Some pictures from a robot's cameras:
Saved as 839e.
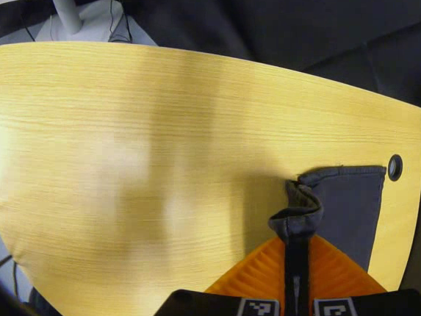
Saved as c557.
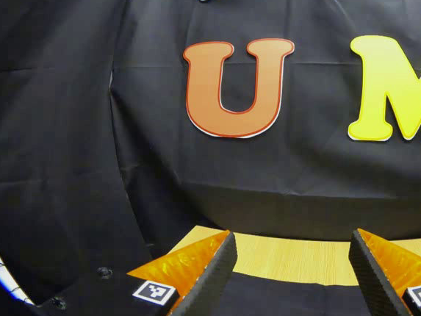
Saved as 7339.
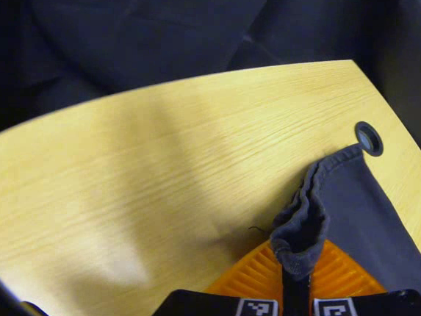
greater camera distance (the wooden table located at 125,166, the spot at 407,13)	The spot at 407,13
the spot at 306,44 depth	13 inches
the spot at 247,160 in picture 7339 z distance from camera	7 inches
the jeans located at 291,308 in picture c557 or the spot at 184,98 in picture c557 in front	The jeans located at 291,308 in picture c557
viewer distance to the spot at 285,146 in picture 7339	8 inches
